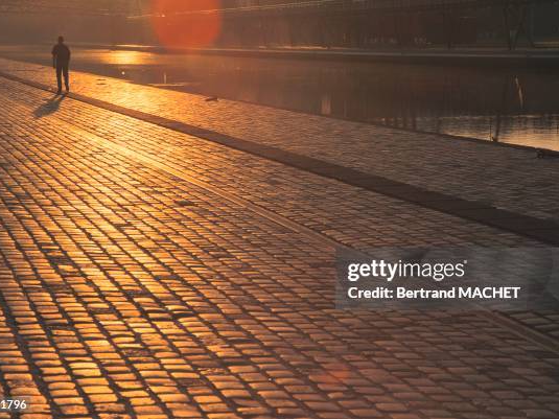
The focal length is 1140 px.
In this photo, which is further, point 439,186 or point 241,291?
point 439,186

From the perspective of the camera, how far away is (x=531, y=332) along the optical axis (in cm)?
703

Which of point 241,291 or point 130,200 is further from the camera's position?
point 130,200

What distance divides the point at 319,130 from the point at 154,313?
531 inches

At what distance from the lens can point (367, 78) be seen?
41.5 metres

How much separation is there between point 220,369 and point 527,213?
19.0 feet

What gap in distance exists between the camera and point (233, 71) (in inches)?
1972

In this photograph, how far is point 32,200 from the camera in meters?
12.4

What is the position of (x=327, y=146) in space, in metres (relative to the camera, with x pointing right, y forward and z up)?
(0.75, 17.75, 0.98)

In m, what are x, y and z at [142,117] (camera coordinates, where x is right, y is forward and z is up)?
(-2.85, 23.68, 1.92)

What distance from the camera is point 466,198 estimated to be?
40.5 ft

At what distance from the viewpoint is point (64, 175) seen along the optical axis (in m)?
14.6

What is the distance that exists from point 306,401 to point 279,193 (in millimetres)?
7233

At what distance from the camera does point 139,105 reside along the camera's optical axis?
91.2ft

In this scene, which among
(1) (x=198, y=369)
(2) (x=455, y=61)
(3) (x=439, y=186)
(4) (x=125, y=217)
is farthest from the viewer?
(2) (x=455, y=61)

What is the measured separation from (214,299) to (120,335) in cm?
109

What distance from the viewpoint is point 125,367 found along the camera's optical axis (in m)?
6.28

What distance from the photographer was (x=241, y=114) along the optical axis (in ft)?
81.0

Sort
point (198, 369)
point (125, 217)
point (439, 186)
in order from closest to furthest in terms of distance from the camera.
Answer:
1. point (198, 369)
2. point (125, 217)
3. point (439, 186)

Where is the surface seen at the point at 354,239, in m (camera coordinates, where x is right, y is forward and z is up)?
(0.66, 9.99, -0.27)

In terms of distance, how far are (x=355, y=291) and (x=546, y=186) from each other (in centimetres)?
568

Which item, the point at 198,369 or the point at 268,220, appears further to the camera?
the point at 268,220

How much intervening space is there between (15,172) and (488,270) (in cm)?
796
